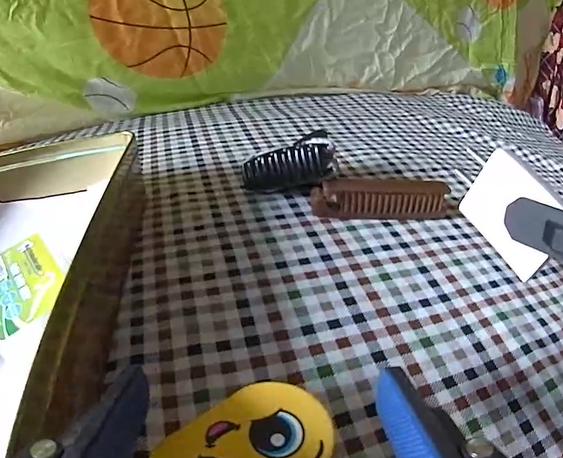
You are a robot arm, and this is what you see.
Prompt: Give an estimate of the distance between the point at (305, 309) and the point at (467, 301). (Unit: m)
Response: 0.093 meters

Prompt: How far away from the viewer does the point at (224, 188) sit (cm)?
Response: 28.8 centimeters

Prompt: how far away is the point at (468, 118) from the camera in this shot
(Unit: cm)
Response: 47.7 centimeters

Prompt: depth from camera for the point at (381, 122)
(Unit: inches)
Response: 16.9 inches

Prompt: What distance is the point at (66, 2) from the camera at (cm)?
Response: 30.2 centimeters

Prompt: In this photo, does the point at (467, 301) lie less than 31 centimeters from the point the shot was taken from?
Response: yes

